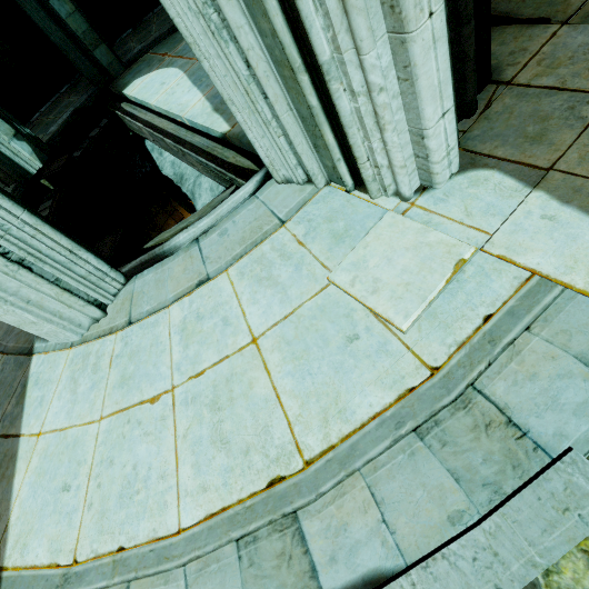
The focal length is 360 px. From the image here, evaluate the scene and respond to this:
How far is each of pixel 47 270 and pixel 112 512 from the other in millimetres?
2373

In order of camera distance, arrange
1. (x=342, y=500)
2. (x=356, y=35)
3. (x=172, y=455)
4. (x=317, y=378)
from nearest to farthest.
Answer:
(x=356, y=35), (x=342, y=500), (x=317, y=378), (x=172, y=455)

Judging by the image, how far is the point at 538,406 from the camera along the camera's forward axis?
6.46ft

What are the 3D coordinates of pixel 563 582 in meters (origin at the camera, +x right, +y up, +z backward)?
(1.26, -1.35, -1.73)

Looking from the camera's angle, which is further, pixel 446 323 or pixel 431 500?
pixel 446 323

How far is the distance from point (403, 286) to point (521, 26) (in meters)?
3.06

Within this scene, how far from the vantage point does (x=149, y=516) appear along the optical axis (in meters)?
2.63

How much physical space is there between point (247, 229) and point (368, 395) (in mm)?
2170

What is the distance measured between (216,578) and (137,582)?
0.64 meters

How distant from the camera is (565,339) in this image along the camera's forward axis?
6.77 feet

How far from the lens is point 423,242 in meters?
2.67

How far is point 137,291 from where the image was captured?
4.06 metres

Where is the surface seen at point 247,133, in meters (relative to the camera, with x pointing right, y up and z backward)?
(-0.46, 1.55, -3.36)

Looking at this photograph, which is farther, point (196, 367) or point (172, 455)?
point (196, 367)

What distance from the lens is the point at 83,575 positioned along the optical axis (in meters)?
2.63

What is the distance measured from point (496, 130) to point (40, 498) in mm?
5065

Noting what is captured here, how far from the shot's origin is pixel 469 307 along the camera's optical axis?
2376mm

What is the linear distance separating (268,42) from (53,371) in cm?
397

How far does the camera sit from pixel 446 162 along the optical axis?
2.79m

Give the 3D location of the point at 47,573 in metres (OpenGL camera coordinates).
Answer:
(-1.90, -2.14, -2.77)

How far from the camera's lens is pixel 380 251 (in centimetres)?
280

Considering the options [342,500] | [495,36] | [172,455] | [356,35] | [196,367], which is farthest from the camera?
[495,36]
